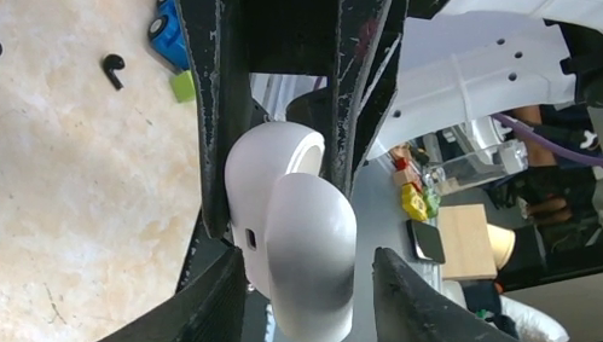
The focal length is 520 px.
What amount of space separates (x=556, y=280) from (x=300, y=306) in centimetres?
455.1

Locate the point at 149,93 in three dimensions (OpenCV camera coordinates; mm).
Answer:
(-147, -74, 509)

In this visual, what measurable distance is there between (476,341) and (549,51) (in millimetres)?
416

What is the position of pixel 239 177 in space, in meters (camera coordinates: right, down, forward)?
(-0.017, 0.002, 0.143)

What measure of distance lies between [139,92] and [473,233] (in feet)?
8.389

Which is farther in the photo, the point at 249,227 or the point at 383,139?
the point at 383,139

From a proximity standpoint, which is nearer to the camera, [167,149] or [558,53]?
[558,53]

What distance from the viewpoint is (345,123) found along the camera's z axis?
15.0 centimetres

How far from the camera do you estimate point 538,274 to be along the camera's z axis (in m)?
4.146

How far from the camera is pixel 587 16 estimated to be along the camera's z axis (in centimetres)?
35.4

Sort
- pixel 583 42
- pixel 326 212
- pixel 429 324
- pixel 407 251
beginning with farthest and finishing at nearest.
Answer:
1. pixel 407 251
2. pixel 583 42
3. pixel 326 212
4. pixel 429 324

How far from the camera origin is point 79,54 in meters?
0.452

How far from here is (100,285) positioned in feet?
1.300

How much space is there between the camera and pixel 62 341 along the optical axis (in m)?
0.357

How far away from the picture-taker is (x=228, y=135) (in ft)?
0.528

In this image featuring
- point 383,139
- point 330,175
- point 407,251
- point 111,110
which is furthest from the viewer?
point 407,251

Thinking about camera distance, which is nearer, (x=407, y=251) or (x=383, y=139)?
(x=383, y=139)

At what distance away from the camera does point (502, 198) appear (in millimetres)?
5798

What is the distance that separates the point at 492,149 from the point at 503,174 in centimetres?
6.5

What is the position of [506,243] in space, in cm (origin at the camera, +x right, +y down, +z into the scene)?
(123.1, 43.5, 308.8)

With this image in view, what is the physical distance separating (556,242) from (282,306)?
489.0 cm

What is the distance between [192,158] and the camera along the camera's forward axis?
53.0 cm

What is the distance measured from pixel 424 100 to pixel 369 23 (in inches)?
13.33
